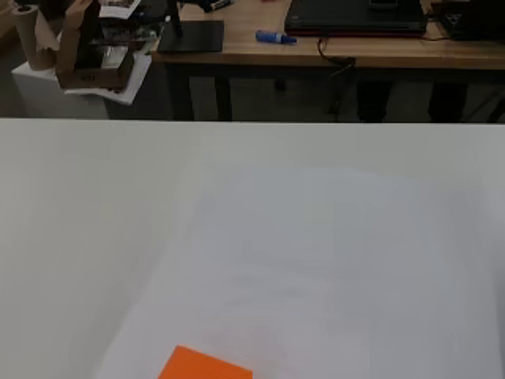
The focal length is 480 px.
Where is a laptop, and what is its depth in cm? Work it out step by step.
Position in the image: (311, 18)
Opposite edges: (286, 18), (425, 18)
Size in pixels = 425 - 286 = 139 px
Real size: about 35.5 cm
Depth = focal length * real size / size in pixels = 480 * 35.5 / 139 = 122.6 cm
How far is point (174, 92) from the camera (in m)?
1.319
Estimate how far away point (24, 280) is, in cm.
53.2
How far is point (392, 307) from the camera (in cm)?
48.2
